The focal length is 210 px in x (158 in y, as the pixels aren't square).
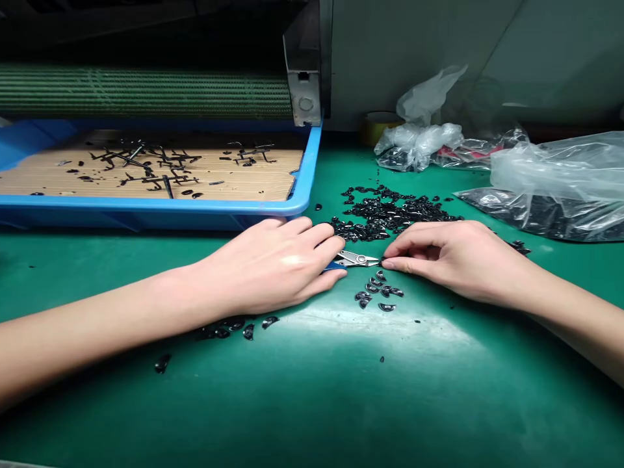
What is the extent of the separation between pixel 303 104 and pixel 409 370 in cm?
41.6

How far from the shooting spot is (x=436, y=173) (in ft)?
1.17

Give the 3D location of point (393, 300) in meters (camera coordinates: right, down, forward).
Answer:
(0.081, 0.087, 0.200)

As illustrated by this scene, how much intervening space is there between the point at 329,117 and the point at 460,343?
1.852 feet

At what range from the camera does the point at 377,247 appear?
24.5cm

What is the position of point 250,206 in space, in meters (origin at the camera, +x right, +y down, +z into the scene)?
(-0.057, -0.034, 0.201)

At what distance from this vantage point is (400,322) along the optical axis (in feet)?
0.61

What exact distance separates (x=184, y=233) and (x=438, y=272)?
0.29 m

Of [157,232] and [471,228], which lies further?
[157,232]

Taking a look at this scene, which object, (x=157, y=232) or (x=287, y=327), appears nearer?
(x=287, y=327)

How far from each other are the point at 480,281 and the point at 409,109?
42.4 cm

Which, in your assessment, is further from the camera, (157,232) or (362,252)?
(157,232)

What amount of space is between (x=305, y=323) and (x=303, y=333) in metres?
0.01

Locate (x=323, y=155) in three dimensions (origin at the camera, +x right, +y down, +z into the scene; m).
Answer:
(0.025, -0.213, 0.424)

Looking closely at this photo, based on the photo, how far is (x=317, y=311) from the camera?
19.8 centimetres

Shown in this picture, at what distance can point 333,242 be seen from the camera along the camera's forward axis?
196mm

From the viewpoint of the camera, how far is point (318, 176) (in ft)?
1.16

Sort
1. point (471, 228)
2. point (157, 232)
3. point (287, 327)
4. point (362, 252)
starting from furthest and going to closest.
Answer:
point (157, 232) → point (362, 252) → point (287, 327) → point (471, 228)

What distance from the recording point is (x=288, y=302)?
176mm

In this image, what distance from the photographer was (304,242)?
0.18 meters

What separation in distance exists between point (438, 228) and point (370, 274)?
9.2 centimetres

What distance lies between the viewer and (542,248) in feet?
0.82

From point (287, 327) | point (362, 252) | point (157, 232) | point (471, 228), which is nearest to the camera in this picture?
point (471, 228)
